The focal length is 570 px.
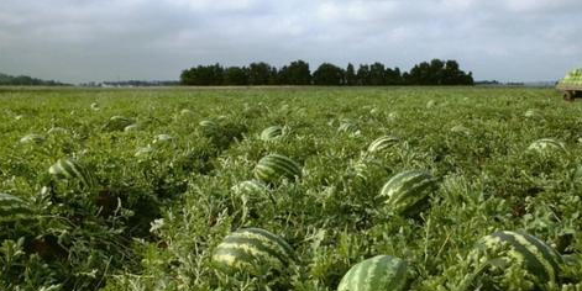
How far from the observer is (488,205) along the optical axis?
3660 millimetres

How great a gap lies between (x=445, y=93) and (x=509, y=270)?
82.0ft

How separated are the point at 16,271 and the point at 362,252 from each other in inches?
85.3

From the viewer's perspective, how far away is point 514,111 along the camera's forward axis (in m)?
12.9

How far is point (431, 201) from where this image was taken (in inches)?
157

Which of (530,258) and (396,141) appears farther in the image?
(396,141)

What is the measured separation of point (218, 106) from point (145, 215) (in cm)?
1056

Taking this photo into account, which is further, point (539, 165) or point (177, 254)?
point (539, 165)

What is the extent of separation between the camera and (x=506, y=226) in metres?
3.46

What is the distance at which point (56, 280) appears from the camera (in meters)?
3.59

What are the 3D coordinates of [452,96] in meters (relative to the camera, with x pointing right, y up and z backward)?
(6.00, 1.81, -21.06)

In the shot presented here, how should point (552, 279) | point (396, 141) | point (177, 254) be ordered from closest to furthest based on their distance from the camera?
point (552, 279), point (177, 254), point (396, 141)

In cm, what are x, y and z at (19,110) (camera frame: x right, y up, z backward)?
(-706, 91, -1469)

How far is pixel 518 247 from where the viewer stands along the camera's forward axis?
113 inches

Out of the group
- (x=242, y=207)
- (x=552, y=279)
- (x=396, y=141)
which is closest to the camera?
(x=552, y=279)

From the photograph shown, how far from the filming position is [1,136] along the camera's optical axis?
901 cm

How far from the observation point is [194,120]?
1100cm

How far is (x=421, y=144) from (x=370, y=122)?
2926 mm

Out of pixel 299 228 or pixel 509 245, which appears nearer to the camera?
pixel 509 245

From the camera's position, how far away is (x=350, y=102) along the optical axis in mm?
17588

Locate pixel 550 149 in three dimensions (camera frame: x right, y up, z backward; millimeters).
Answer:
(2788, -47, -6098)

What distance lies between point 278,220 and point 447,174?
7.21 feet

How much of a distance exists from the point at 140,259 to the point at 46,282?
0.91 meters
